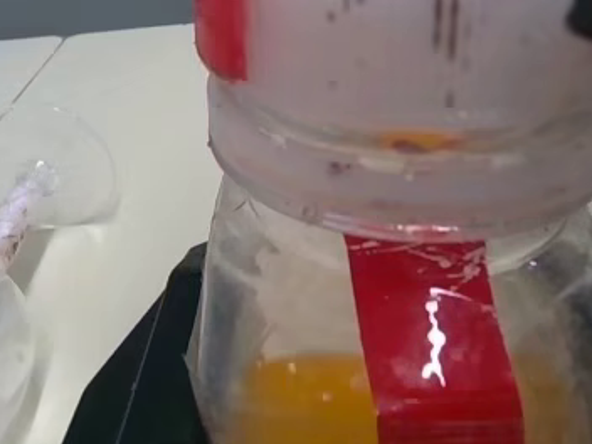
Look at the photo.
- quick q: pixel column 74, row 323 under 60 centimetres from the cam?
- Yes
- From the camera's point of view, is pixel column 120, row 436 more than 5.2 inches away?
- No
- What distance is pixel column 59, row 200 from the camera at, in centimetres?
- 35 centimetres
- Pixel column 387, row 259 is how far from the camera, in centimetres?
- 6 centimetres
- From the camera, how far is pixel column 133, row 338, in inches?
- 3 inches
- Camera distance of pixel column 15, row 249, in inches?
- 12 inches
